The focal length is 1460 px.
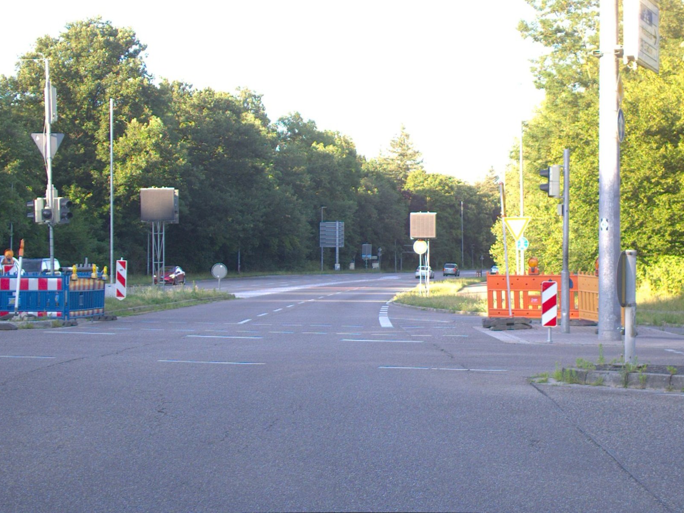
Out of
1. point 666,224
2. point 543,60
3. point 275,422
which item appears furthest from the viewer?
point 543,60

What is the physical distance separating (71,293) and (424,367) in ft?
59.4

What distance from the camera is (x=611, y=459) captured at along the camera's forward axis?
9887 mm

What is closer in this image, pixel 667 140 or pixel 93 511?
pixel 93 511

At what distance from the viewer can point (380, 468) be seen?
953 centimetres

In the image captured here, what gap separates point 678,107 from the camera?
175 ft

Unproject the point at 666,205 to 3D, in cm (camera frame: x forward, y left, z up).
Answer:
(5212, -1157, 181)

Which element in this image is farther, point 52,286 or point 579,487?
point 52,286

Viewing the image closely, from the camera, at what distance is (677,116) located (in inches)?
2059

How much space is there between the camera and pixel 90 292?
31582mm

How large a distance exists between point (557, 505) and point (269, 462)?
2.33m

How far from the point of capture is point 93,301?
31.9m

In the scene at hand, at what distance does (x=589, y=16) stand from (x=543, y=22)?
2317 mm

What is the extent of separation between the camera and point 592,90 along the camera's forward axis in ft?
230

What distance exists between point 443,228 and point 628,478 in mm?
54662

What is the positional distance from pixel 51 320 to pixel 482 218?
59.1 feet

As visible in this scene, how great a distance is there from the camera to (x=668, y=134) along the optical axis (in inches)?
2102

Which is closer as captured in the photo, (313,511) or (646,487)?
(313,511)

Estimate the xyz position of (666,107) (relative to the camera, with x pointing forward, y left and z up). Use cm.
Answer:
(5197, -1153, 528)

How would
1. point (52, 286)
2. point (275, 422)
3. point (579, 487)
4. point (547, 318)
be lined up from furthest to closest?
point (52, 286)
point (547, 318)
point (275, 422)
point (579, 487)

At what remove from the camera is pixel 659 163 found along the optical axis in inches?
2024

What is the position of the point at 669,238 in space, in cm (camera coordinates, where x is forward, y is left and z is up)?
(5052, -1131, 62)

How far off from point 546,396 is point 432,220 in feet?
165
